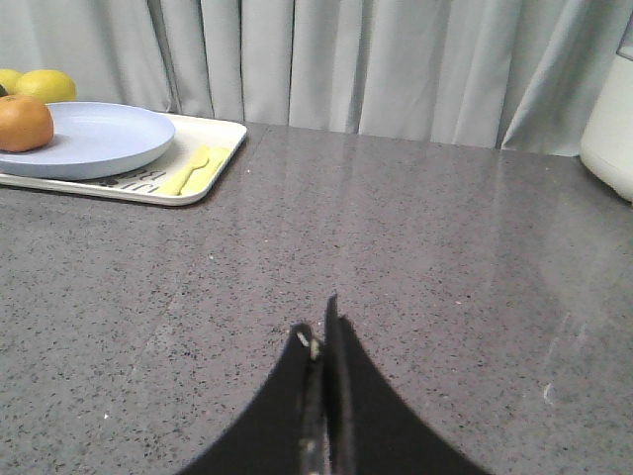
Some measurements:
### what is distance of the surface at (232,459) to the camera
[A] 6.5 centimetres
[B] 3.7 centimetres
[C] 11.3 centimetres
A

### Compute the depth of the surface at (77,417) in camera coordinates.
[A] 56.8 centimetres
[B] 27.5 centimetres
B

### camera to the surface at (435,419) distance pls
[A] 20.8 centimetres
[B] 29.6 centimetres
B

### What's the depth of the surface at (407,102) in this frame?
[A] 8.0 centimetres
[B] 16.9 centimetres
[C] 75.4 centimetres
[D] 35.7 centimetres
C

